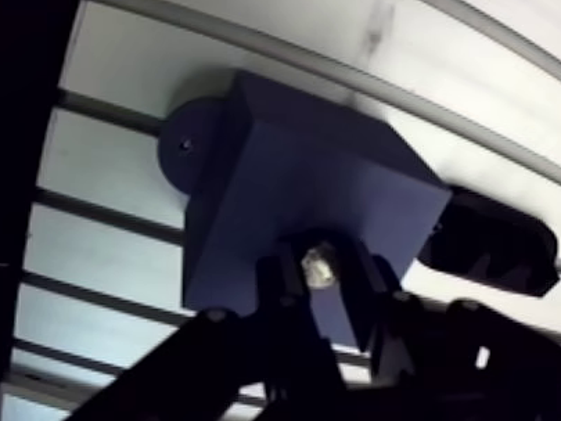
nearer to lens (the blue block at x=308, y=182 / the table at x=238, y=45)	The blue block.
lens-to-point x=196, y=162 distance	9 inches.
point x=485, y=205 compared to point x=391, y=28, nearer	Point x=391, y=28.
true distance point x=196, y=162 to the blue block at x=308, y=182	3 inches.
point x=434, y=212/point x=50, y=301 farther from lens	Point x=50, y=301.
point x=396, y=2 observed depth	8 inches.
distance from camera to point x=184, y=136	9 inches.
